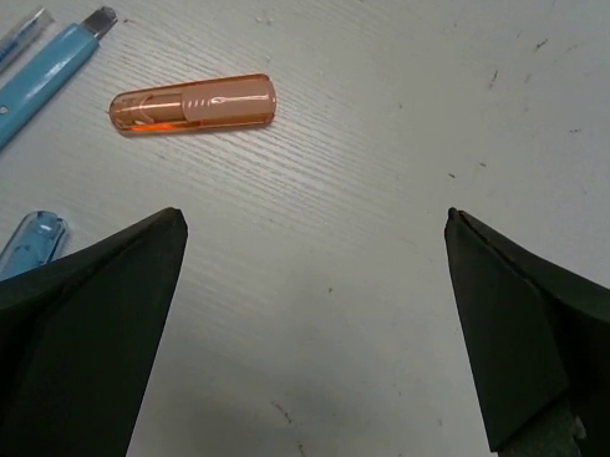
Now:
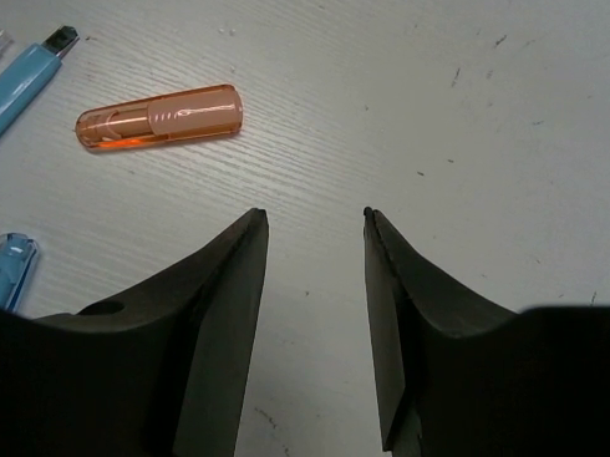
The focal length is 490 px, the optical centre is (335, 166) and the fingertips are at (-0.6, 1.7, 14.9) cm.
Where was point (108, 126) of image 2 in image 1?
[142, 109]
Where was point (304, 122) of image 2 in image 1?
[336, 117]
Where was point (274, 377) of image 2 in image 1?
[290, 372]
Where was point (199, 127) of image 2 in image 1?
[232, 115]
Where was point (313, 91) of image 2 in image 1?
[347, 85]
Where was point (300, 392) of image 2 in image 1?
[317, 389]
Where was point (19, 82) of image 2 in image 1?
[57, 61]
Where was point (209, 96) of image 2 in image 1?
[244, 85]
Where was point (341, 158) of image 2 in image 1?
[372, 155]
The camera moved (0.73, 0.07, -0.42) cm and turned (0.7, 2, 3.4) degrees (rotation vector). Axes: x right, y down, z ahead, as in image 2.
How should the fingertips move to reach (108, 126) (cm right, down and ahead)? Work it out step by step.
Match in image 1: (142, 109)
Lens distortion: small
Without the rotation = (142, 109) rotated by (-0.7, -2, -3.4) degrees = (119, 126)
Disparity in x = 119 - 108 = 11 px
Pixels from centre = 119 - 335 = -216 px
Depth = (focal length * move right - pixels from centre * move ahead) / disparity = (490 * 0.73 - (-216) * (-0.42)) / 11 = (357.7 - 90.72) / 11 = 266.98 / 11 = 24.3 cm
Right of the camera = (x - centre x) * depth / focal length = (108 - 335) * 24.3 / 490 = -11.3 cm
Down from the camera = (y - centre y) * depth / focal length = (126 - 166) * 24.3 / 490 = -2.0 cm
Offset = (right, down, depth) - fingertips = (-11.3, -2.0, 24.3) - (-0.6, 1.7, 14.9) = (-10.7, -3.7, 9.4) cm
If I closed now, would that point be between the fingertips? no
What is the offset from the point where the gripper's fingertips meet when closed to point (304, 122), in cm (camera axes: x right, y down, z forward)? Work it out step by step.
Match in image 1: (336, 117)
Lens distortion: small
Without the rotation = (336, 117) rotated by (-0.7, -2, -3.4) degrees = (316, 124)
Disparity in x = 316 - 304 = 12 px
Pixels from centre = 316 - 335 = -19 px
Depth = (focal length * move right - pixels from centre * move ahead) / disparity = (490 * 0.73 - (-19) * (-0.42)) / 12 = (357.7 - 7.98) / 12 = 349.72 / 12 = 29.1 cm
Right of the camera = (x - centre x) * depth / focal length = (304 - 335) * 29.1 / 490 = -1.8 cm
Down from the camera = (y - centre y) * depth / focal length = (122 - 166) * 29.1 / 490 = -2.6 cm
Offset = (right, down, depth) - fingertips = (-1.8, -2.6, 29.1) - (-0.6, 1.7, 14.9) = (-1.2, -4.3, 14.2) cm
If I closed now, would that point be between the fingertips? no
